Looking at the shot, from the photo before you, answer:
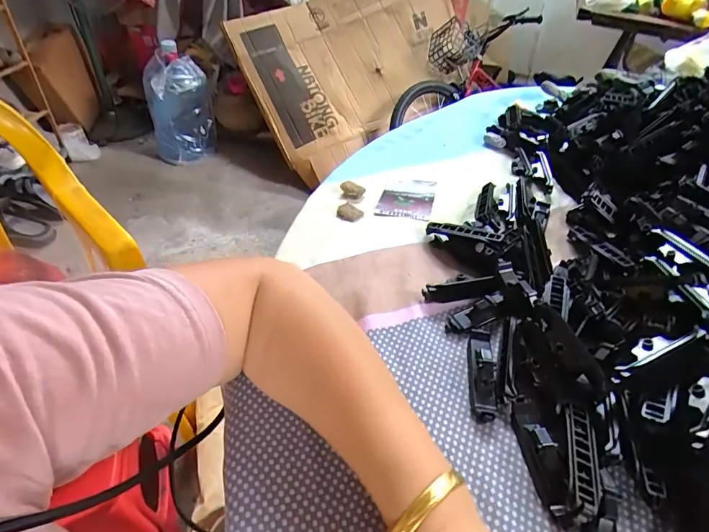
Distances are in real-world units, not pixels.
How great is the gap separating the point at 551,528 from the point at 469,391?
95 mm

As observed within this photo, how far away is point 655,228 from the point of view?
15.78 inches

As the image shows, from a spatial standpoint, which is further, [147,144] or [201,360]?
[147,144]

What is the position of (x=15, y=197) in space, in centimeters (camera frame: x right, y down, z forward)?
(-144.1, -29.2, 178.9)

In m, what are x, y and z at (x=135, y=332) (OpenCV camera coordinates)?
(-0.114, 0.035, 0.219)

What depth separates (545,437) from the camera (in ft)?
0.908

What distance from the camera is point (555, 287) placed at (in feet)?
1.202

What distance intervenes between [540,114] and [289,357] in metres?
0.551

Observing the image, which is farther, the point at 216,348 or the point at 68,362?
the point at 216,348

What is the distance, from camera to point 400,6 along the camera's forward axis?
207.5 centimetres

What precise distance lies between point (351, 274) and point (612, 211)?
0.283 meters

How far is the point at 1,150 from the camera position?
5.843ft

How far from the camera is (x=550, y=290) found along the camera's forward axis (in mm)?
367

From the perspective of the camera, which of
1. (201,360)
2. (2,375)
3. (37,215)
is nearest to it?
(2,375)

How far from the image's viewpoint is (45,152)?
840mm

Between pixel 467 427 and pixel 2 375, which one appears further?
pixel 467 427

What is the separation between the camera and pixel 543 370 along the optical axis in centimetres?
30.7

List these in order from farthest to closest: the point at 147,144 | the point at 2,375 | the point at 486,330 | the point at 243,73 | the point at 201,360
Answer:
the point at 147,144 → the point at 243,73 → the point at 486,330 → the point at 201,360 → the point at 2,375

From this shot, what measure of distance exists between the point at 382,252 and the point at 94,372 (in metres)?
0.267

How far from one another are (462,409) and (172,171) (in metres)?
2.212

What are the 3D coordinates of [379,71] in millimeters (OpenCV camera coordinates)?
(121, -946, 2050)

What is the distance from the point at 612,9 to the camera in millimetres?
1643
